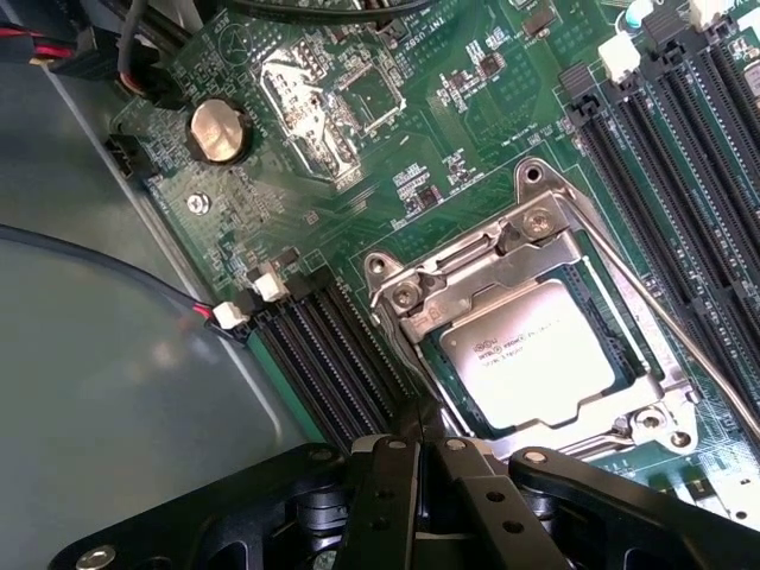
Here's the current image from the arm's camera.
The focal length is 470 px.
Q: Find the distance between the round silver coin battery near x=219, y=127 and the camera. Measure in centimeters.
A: Around 15.5 cm
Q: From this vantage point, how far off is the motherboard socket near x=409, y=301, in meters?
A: Around 0.153 m
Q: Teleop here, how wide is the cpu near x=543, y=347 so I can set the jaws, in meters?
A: Around 0.043 m
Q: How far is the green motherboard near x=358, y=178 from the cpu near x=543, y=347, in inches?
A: Around 3.1 in
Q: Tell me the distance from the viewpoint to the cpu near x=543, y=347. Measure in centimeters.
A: Around 14.3 cm
